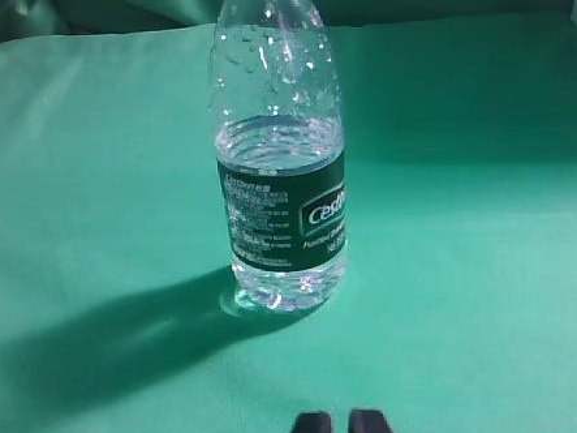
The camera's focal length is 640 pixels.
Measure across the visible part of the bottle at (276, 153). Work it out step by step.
Actual size ≈ 5.7 cm
Opposite edges: (217, 158), (343, 149)
Size in the image = √((343 − 217)² + (158 − 149)²) = 126 px
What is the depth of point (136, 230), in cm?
40.1
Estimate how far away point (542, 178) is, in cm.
43.4
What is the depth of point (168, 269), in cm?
37.0
